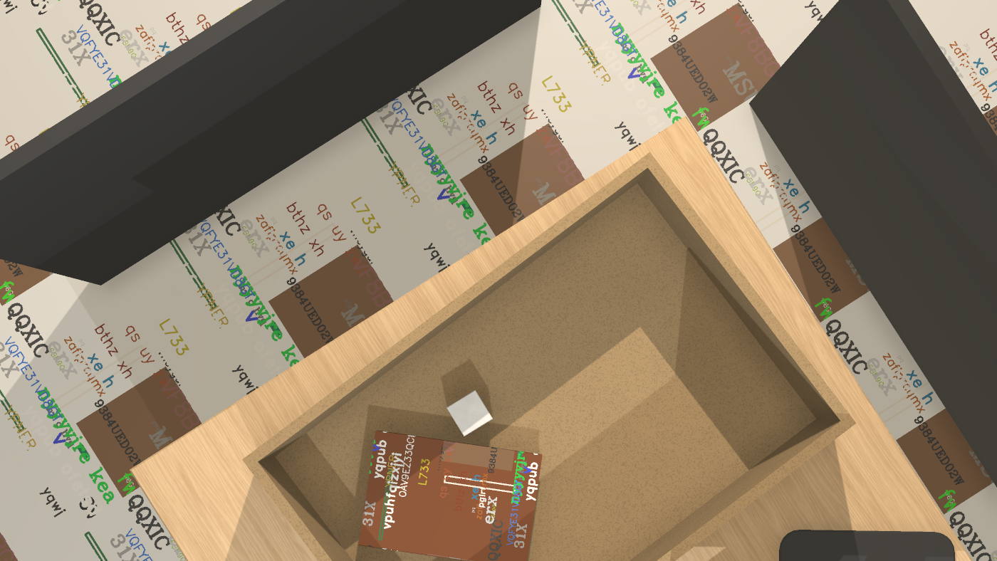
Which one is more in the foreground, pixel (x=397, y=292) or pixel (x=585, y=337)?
Pixel (x=585, y=337).

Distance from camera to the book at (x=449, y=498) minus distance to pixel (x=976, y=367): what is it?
-0.49 meters.

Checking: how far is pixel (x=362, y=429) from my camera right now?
3.06 meters.

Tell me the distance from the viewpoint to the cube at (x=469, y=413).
3.02 meters.

